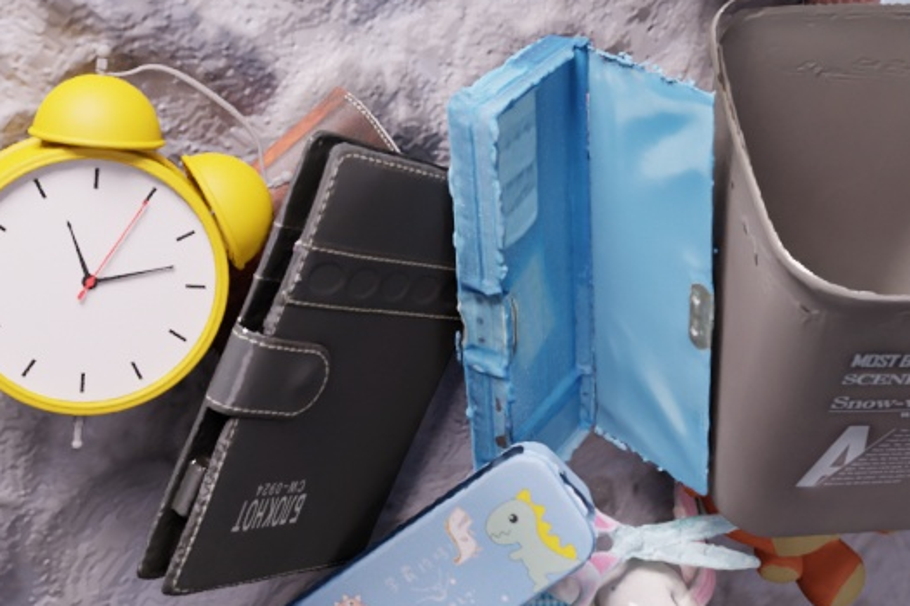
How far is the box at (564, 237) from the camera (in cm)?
75.5
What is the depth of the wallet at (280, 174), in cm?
72.1
